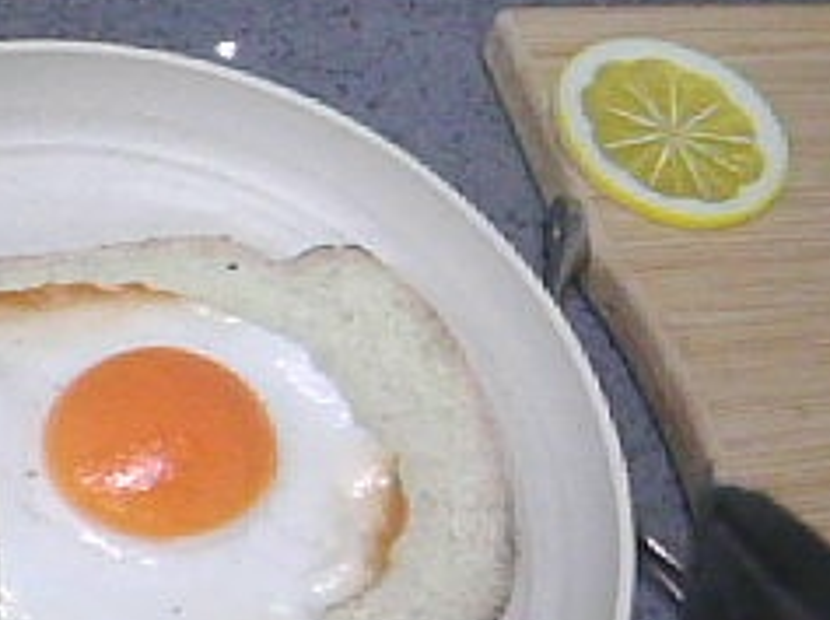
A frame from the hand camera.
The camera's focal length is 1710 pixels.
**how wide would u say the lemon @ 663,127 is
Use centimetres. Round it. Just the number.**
6

